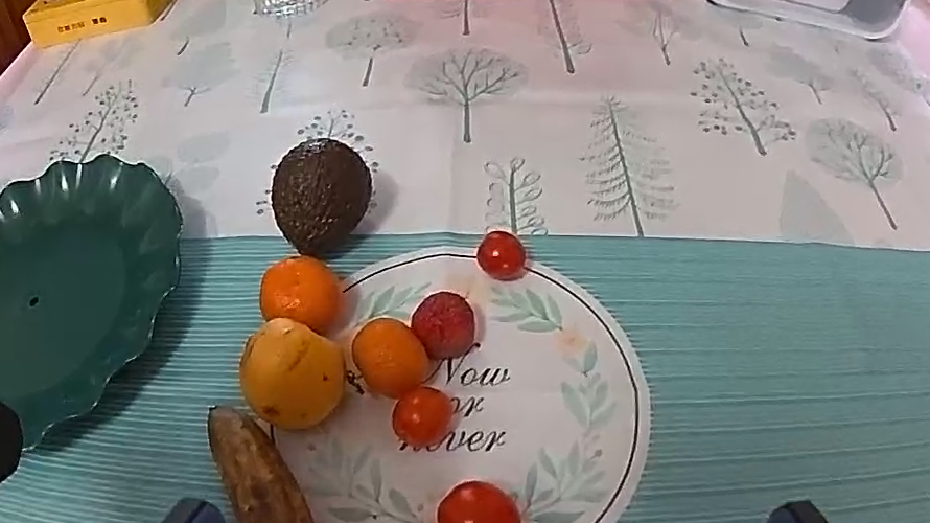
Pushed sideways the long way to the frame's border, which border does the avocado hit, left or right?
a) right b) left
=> a
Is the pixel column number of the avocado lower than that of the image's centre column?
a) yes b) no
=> a
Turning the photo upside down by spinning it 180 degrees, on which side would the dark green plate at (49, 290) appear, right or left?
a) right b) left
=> a
